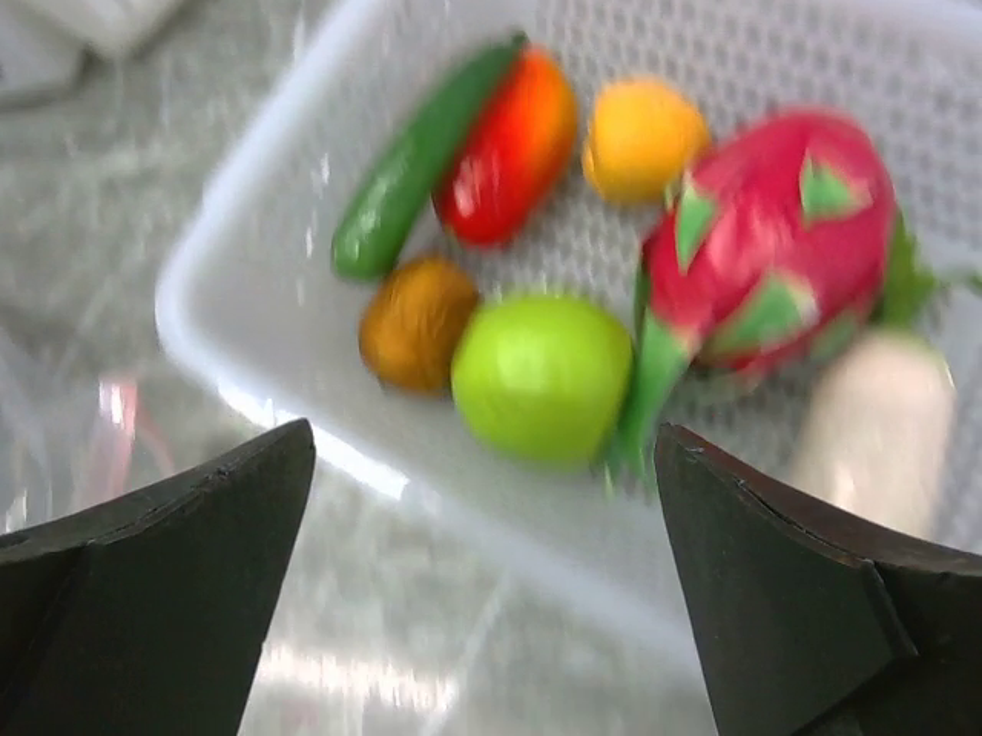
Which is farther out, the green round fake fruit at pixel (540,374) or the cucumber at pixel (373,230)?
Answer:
The cucumber is more distant.
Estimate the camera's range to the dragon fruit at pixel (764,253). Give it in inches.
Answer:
That's 8.8 inches.
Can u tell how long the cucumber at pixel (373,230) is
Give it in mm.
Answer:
It's about 138 millimetres long.
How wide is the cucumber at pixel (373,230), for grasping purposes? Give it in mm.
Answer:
About 29 millimetres, judging by the image.
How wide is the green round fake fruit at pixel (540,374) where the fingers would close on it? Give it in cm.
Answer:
Best guess: 7.1 centimetres.
